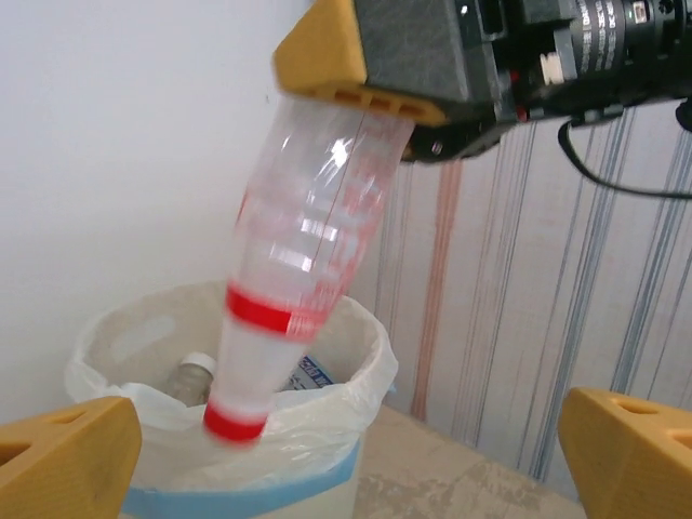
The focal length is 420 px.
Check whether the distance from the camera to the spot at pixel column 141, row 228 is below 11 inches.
no

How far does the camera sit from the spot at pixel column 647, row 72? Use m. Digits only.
0.17

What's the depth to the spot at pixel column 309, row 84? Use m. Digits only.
0.15

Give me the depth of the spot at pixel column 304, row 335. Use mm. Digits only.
185

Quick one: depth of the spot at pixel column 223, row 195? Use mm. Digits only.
747

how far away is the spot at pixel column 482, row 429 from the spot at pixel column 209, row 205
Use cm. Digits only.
62

